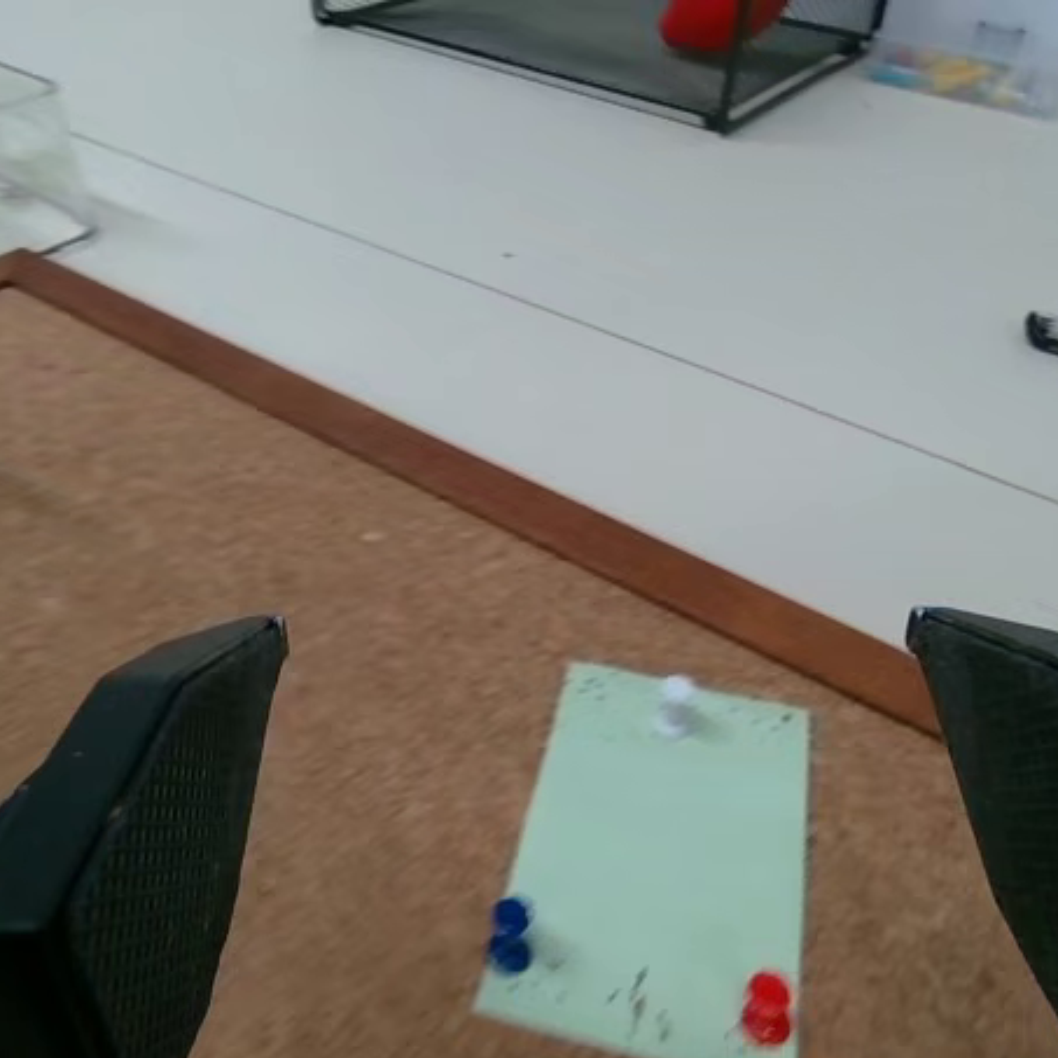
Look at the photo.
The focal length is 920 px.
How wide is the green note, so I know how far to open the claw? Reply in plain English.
Close to 5.0 cm.

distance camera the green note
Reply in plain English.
Roughly 16.0 cm from the viewpoint.

